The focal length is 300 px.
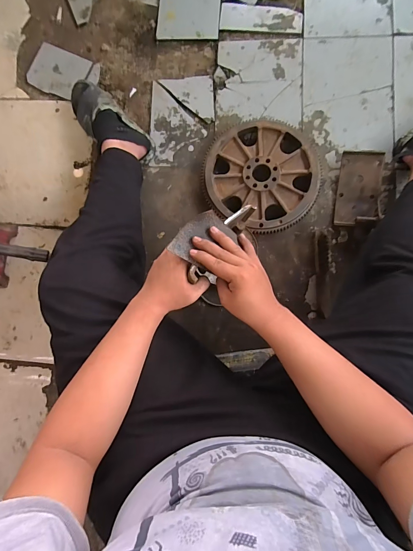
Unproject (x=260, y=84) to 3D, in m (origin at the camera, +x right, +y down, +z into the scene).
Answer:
(0.153, -0.538, 0.835)

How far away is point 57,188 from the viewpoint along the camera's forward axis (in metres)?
0.87

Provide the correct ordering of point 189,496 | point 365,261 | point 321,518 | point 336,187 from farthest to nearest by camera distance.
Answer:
point 336,187
point 365,261
point 189,496
point 321,518

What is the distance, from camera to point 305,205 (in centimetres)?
77.1

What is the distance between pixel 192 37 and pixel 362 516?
1.11m

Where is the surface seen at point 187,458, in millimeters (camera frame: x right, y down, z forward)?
(-24, 231, 372)

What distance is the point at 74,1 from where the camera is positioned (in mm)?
868

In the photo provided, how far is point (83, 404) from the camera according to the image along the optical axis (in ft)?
1.28

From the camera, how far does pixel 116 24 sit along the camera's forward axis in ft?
2.86

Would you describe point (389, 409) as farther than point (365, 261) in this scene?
No

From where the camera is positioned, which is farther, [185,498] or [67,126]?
[67,126]

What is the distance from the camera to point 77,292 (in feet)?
1.63

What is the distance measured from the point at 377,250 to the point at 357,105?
1.447 feet

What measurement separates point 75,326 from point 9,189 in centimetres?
63.6

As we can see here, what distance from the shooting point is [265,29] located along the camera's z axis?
33.11 inches

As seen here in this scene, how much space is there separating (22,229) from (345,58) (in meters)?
1.04

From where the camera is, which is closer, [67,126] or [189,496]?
[189,496]

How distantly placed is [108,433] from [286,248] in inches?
24.11

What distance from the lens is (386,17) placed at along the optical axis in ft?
2.64

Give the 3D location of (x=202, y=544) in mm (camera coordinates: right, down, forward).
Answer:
(-3, 221, 243)

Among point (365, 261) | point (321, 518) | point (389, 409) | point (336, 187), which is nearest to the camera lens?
point (321, 518)

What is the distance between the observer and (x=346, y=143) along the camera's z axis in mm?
815

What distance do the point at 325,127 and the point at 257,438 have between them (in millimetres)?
797
